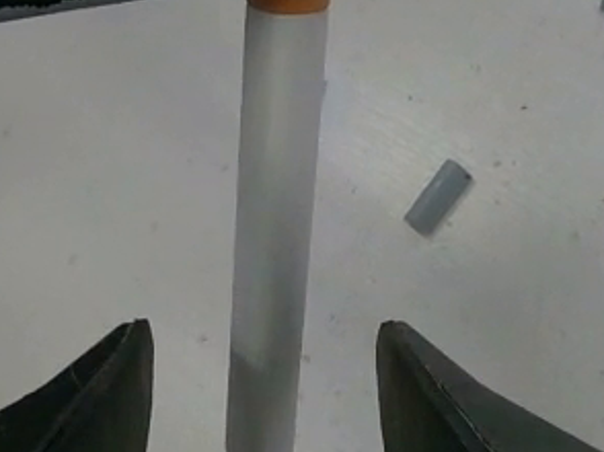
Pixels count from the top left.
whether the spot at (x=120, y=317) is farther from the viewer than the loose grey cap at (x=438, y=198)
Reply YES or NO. YES
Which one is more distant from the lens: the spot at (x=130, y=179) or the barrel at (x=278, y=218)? The spot at (x=130, y=179)
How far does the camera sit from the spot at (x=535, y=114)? 329 millimetres
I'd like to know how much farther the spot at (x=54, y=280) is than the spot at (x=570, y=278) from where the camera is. 90 millimetres
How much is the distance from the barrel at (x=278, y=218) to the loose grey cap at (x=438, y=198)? 210 millimetres
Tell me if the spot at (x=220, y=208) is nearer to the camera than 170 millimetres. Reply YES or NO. NO
